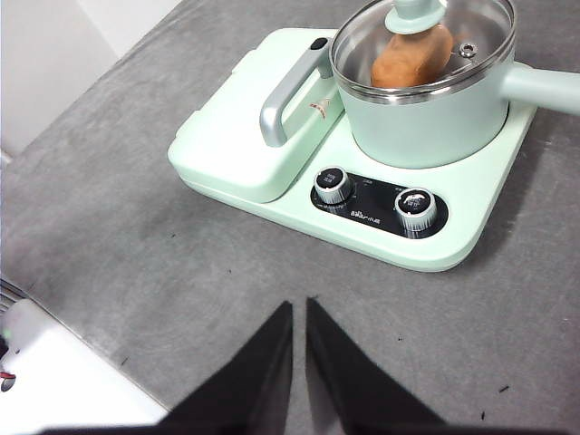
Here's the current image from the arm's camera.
camera depth of pixel 481,174: 36.3 cm.
distance from camera to the orange-brown potato: 35.7 cm.
